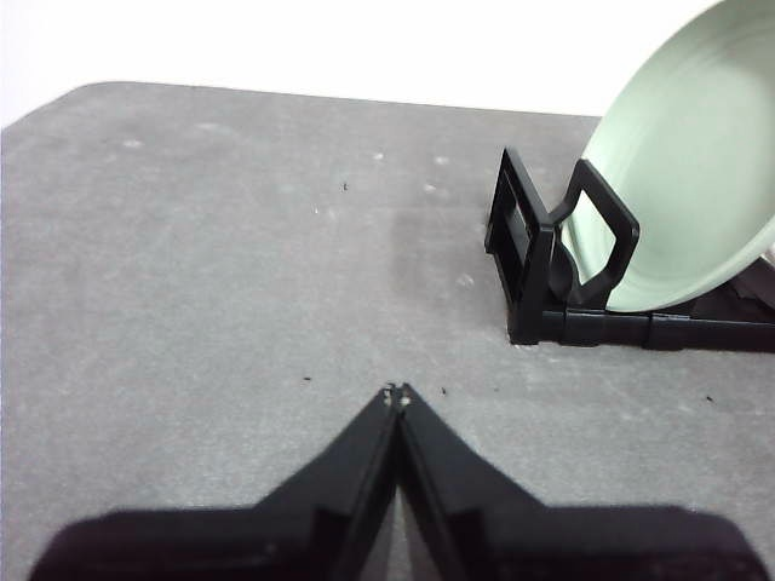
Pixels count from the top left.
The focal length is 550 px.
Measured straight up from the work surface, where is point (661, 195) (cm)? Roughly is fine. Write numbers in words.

seven centimetres

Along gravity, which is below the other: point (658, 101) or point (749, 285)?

point (749, 285)

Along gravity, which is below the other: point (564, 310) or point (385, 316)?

point (385, 316)

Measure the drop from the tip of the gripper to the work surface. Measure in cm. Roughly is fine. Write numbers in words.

eleven centimetres

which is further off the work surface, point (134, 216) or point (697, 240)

point (697, 240)

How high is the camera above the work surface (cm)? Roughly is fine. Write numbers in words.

twenty-one centimetres

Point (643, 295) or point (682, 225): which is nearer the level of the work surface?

point (643, 295)

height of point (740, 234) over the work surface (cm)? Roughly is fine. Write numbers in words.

eight centimetres

